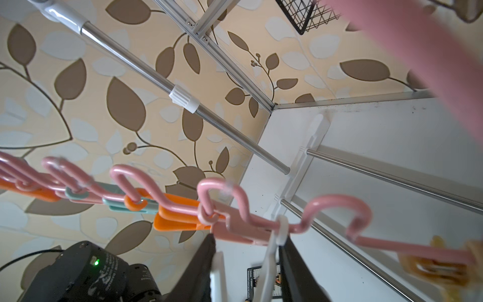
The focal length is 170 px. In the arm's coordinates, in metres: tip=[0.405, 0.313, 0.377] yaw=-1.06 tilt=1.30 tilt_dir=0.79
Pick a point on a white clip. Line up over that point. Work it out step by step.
White clip: at (182, 98)
Where the gripper would land: (396, 288)
Error right in the image ≈ -0.125 m
Error up in the image ≈ 0.232 m
Image right, in the arm's axes = (cos(yaw), sin(yaw)) = (cos(-1.06), sin(-1.06)) = (0.489, -0.872)
Image up, in the arm's axes = (-sin(yaw), cos(yaw)) = (0.872, 0.489)
Move = error right × image right + error up × image up = -0.125 × (0.489, -0.872) + 0.232 × (0.872, 0.489) = (0.141, 0.222) m
New position = tip + move = (0.405, 0.313) + (0.141, 0.222) = (0.546, 0.535) m
Length of the move = √(0.141² + 0.222²) = 0.263 m
Lined up to begin with (within 0.02 m)? 0.263 ≥ 0.02, so no
